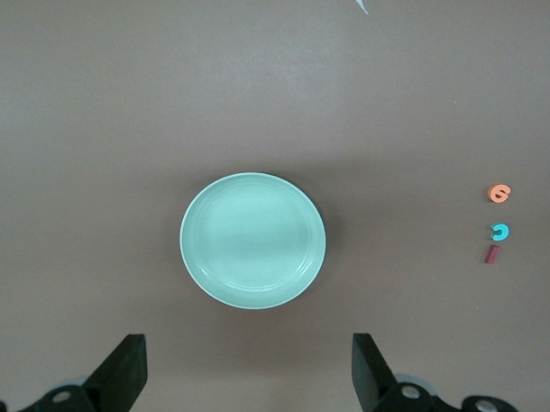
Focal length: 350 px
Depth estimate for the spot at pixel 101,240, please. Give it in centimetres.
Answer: Estimated at 50 cm.
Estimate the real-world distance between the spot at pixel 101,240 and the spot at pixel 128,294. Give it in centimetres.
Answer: It comes to 9 cm.
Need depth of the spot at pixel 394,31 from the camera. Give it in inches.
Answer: Maybe 17 in.
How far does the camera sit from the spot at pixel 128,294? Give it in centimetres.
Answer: It's 52 cm away.
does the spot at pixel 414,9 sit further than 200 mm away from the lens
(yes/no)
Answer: yes
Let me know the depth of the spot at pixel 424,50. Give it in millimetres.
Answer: Its depth is about 434 mm.
